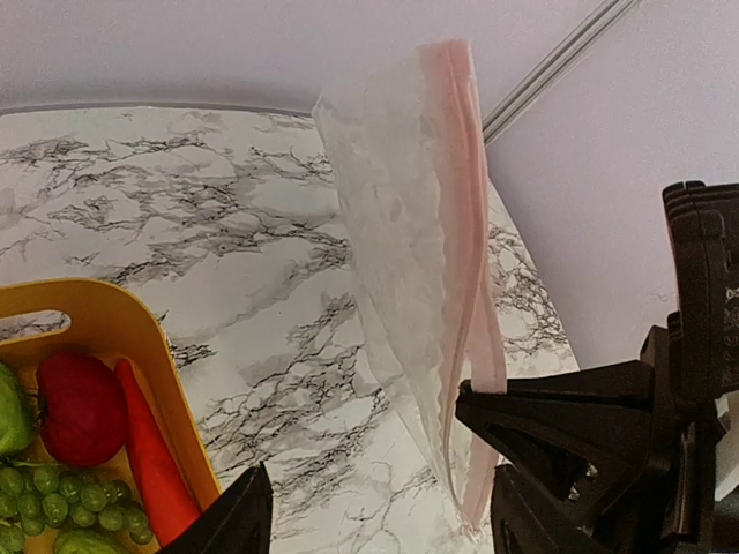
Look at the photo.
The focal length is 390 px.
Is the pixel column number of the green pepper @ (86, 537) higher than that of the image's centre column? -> no
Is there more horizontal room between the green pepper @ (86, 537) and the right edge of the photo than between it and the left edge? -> yes
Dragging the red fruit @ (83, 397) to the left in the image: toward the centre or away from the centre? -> away from the centre
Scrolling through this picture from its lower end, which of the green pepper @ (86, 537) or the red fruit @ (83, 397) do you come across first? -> the green pepper
